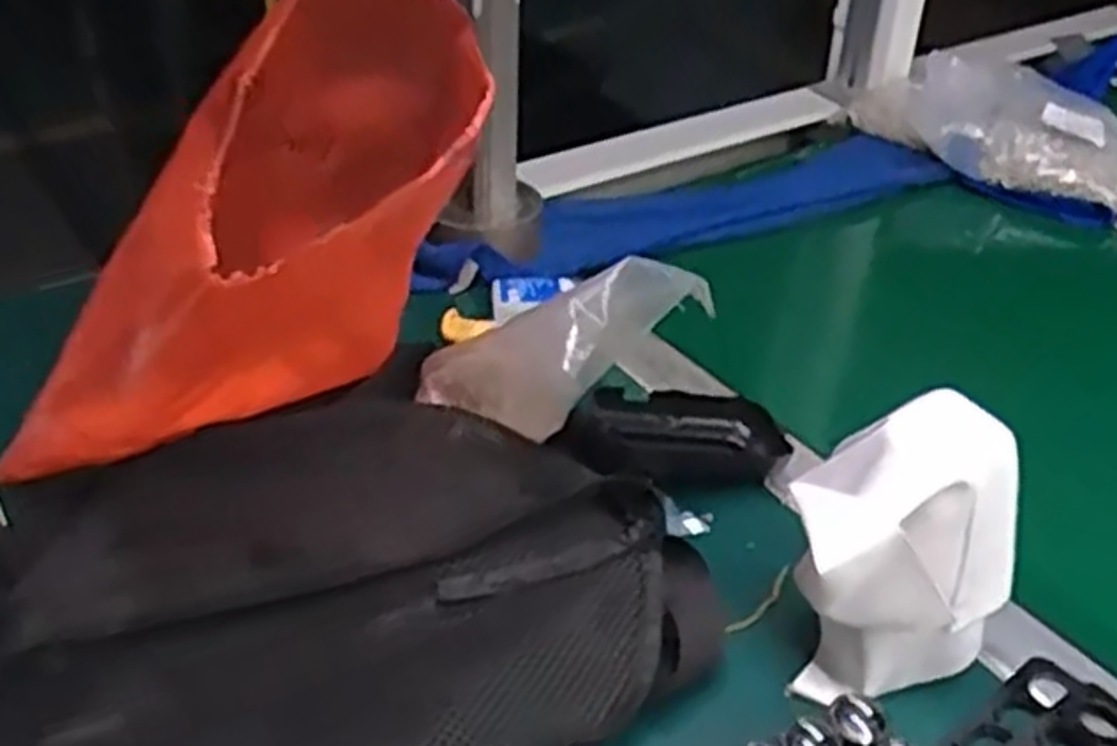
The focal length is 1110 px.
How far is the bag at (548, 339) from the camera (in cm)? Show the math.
Opposite edges: (431, 404), (697, 275)
True size: about 15.4 cm
Apparent size = sqrt((697 - 431)^2 + (404 - 275)^2) = 296 px
Depth = focal length * true size / apparent size = 1110 * 15.4 / 296 = 57.8 cm
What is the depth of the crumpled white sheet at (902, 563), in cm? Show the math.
Opposite edges: (908, 400), (906, 687)
True size: about 12.4 cm
Apparent size = sqrt((908 - 906)^2 + (687 - 400)^2) = 287 px
Depth = focal length * true size / apparent size = 1110 * 12.4 / 287 = 48.0 cm
